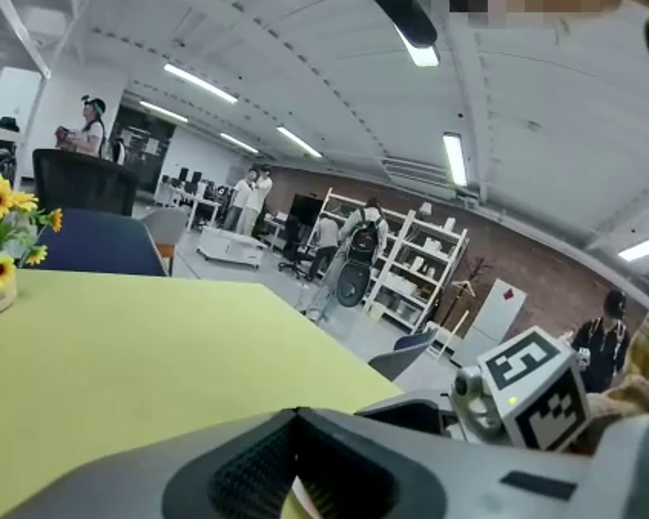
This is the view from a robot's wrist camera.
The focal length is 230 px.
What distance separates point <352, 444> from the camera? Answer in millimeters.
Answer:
It's roughly 65 millimeters from the lens.
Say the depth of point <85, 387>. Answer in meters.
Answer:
Estimated at 0.135 meters.
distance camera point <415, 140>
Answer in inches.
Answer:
Approximately 137.6 inches.
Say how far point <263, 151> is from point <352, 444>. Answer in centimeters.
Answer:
It comes to 603.5 centimeters.
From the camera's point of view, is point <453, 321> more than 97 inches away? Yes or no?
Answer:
yes
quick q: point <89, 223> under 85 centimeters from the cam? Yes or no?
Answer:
yes
